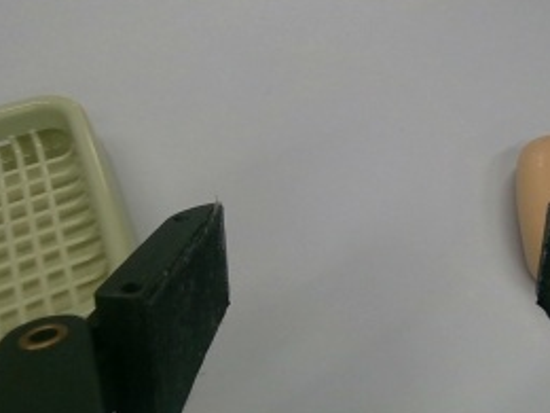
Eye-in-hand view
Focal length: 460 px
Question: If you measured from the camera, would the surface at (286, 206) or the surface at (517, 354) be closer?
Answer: the surface at (517, 354)

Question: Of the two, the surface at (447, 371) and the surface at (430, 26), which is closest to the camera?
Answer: the surface at (447, 371)

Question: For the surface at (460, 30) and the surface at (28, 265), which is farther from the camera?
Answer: the surface at (460, 30)

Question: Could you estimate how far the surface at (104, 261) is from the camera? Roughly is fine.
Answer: 190 millimetres

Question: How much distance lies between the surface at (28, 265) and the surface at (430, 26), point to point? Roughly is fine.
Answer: 277 millimetres

